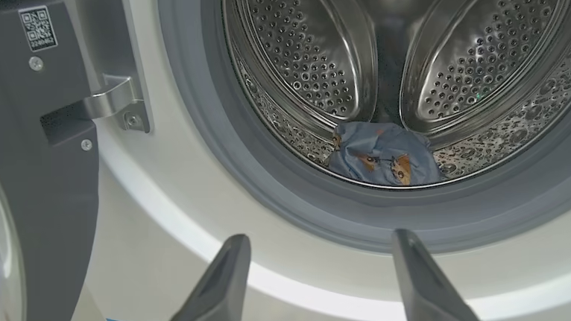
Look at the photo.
[request] Depth to the point at column 165, row 243, please. Reply in plain English.
[reply] Its depth is about 30.8 centimeters.
[request] The point at column 384, row 65 — depth? Reply in plain English.
[reply] The depth is 55.1 centimeters.
[request] Is the point at column 49, row 313 set back farther from the camera than the point at column 511, row 7?
[reply] No.
[request] In the actual world, the point at column 49, row 313 is how far from the point at column 163, row 111? Reply in plain English.
[reply] About 15.1 centimeters apart.
[request] From this vantage point, how far off is the point at column 163, row 111? Reply in plain English.
[reply] It's 26.9 centimeters away.
[request] does the point at column 528, row 285 exceed 57 centimeters in distance from the camera
[reply] No.
[request] Say the depth of the point at column 535, row 221. Reply in plain English.
[reply] 24.7 centimeters or so.
[request] Let me check the distance from the point at column 528, row 285 to the point at column 165, row 243. Reply in plain English.
[reply] approx 30.1 centimeters
